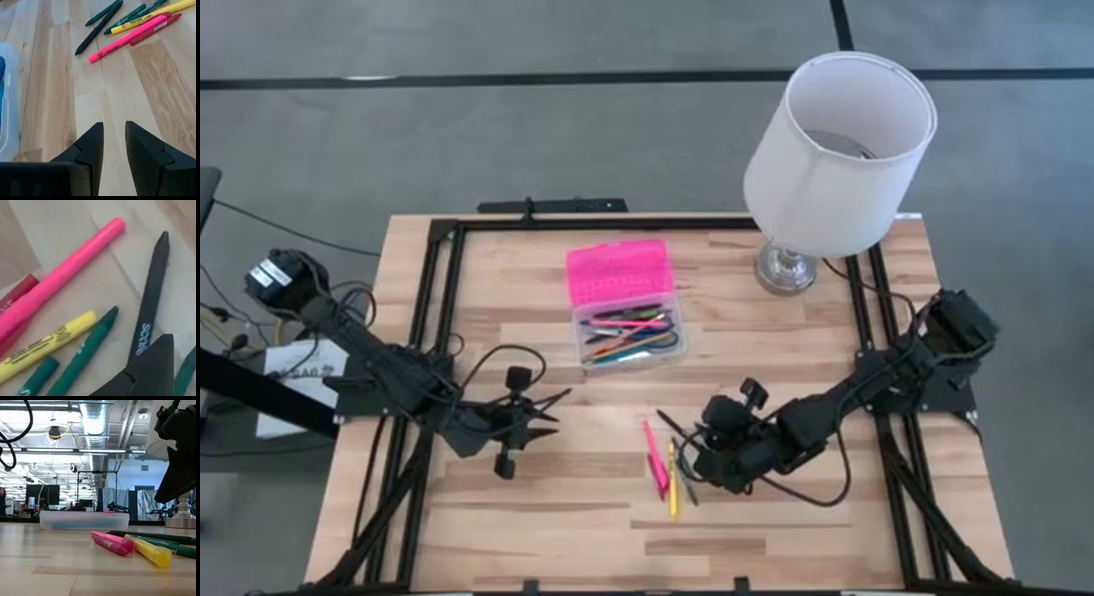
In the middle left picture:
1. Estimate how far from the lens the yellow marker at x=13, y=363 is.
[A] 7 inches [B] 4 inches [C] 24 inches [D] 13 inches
[A] 7 inches
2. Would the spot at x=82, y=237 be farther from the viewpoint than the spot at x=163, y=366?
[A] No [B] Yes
[B] Yes
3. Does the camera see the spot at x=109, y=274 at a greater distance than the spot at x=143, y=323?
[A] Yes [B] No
[A] Yes
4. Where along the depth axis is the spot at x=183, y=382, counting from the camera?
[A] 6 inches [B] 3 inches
[A] 6 inches
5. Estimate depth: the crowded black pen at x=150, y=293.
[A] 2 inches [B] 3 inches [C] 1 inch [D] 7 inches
[D] 7 inches
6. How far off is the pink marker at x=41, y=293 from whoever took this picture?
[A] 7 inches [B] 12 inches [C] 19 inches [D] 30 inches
[A] 7 inches
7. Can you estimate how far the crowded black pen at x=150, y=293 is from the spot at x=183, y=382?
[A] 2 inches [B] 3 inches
[A] 2 inches
